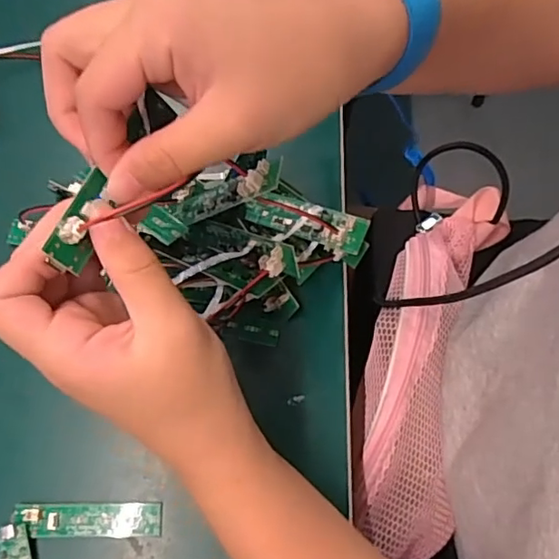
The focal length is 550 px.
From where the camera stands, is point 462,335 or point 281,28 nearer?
point 281,28

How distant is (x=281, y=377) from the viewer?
33.0cm

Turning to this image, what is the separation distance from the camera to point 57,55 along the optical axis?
7.71 inches

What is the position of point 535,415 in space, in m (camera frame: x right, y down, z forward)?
(0.125, 0.067, 0.277)

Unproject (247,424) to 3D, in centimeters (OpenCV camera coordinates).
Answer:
(-1.4, 6.1, 22.9)

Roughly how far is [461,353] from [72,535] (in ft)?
0.853

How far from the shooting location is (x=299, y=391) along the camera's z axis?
328 millimetres

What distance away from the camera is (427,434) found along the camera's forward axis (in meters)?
0.371

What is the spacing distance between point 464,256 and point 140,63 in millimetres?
335

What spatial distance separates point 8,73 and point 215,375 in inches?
12.42

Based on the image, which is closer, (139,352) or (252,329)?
(139,352)

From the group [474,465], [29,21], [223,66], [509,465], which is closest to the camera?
[223,66]

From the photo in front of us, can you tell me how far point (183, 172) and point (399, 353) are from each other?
21.6 centimetres

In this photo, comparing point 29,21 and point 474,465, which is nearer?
point 474,465

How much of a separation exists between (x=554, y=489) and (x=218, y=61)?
0.691 ft

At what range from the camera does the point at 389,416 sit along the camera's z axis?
0.353 metres

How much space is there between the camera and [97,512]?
302mm

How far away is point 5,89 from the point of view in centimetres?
39.3

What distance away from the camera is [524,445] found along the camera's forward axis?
270 millimetres

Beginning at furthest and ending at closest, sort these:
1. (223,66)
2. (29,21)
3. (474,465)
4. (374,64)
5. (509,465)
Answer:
(29,21), (474,465), (509,465), (374,64), (223,66)

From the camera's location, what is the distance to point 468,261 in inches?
17.69

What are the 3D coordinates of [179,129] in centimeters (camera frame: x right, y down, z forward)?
(-3.5, -5.2, 19.0)

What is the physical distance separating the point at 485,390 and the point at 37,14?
0.433m
